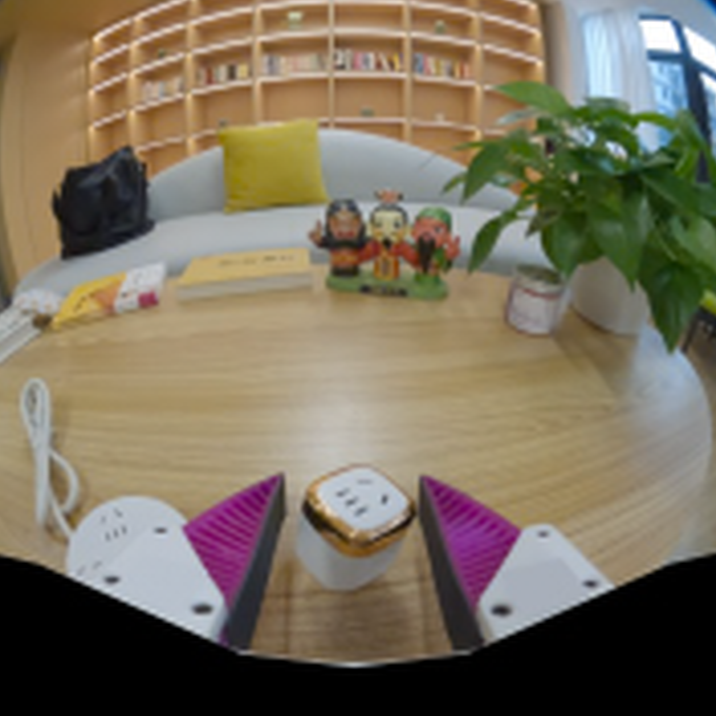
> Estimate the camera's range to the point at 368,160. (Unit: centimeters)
approximately 130.5 cm
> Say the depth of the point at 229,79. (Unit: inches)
approximately 77.7 in
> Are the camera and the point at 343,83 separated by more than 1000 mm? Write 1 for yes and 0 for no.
1
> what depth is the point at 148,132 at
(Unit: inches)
approximately 84.5 in
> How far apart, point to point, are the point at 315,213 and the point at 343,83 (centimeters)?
approximately 188.6 cm
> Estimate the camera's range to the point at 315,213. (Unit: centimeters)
approximately 111.0 cm
